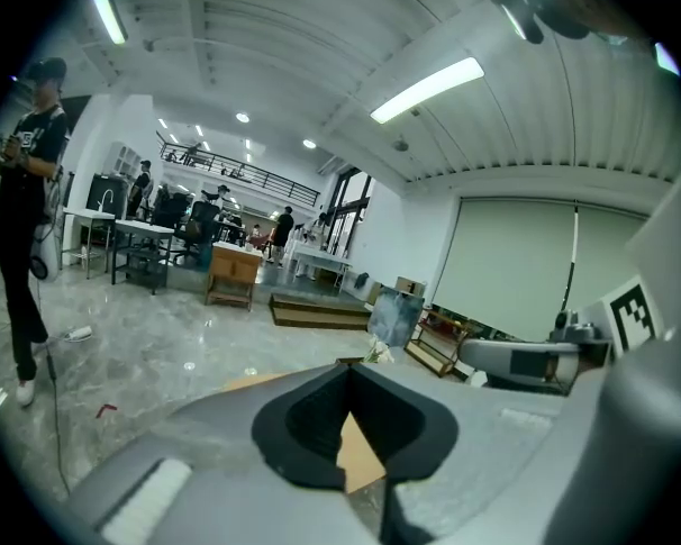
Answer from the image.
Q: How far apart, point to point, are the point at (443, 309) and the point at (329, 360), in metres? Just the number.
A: 1.76
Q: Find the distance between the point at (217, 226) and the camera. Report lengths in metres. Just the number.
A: 2.62
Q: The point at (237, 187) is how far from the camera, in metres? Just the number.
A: 5.32
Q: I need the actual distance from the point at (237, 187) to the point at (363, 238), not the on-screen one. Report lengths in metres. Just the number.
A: 5.13
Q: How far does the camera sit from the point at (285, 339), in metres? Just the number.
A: 1.64
